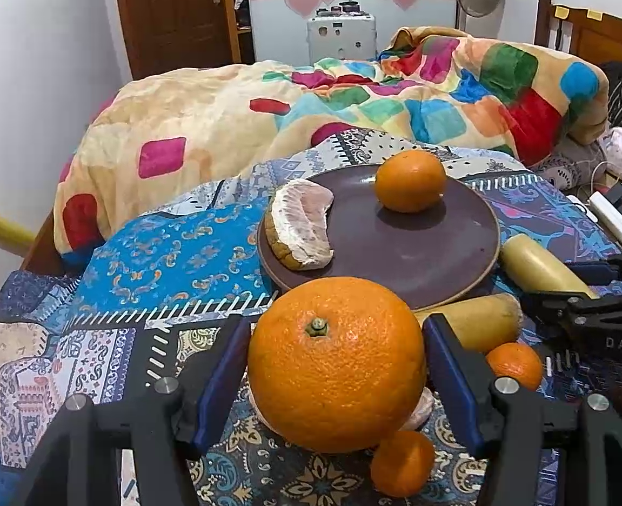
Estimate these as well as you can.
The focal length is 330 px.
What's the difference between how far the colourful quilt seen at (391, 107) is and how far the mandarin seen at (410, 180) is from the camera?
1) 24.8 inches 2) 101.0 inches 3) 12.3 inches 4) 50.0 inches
3
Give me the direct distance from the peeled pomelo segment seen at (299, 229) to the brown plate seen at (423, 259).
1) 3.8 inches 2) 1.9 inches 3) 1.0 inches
1
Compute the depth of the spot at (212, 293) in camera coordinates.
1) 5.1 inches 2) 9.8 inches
2
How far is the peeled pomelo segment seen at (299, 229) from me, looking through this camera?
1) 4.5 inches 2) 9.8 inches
2
